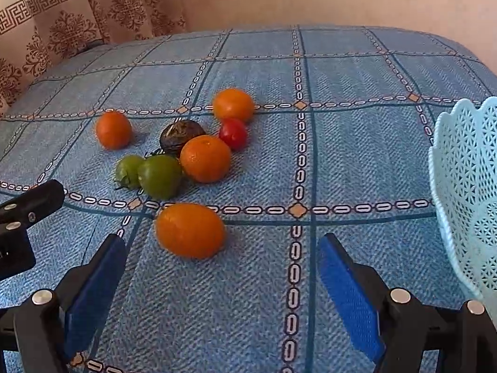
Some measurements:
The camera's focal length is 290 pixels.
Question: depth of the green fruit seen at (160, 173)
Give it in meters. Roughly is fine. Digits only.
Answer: 0.21

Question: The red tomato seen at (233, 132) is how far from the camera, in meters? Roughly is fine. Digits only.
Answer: 0.24

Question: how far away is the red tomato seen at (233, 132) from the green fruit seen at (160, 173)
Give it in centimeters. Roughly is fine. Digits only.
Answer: 7

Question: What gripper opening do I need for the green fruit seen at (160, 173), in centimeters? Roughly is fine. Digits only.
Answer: 3

